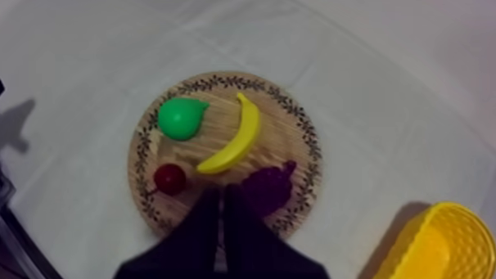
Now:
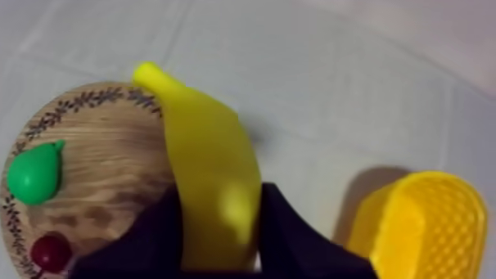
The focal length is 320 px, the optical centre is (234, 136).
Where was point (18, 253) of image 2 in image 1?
[137, 171]
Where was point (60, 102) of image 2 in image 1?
[214, 76]
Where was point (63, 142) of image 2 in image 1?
[208, 105]
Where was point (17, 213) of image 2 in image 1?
[149, 141]
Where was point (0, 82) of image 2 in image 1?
[165, 44]
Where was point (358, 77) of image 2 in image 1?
[429, 134]
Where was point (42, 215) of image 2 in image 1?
[170, 150]
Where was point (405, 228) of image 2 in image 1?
[432, 257]
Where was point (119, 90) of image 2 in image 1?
[263, 84]
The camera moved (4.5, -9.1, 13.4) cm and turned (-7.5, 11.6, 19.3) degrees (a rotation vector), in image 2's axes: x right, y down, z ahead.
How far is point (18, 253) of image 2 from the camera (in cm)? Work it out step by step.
Same point in image 1: (137, 171)
Lens distortion: too large to triangulate
Estimated depth ~ 32.1 cm
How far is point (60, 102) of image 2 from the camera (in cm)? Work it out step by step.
Same point in image 1: (214, 76)
Lens distortion: too large to triangulate
Estimated depth ~ 36.7 cm
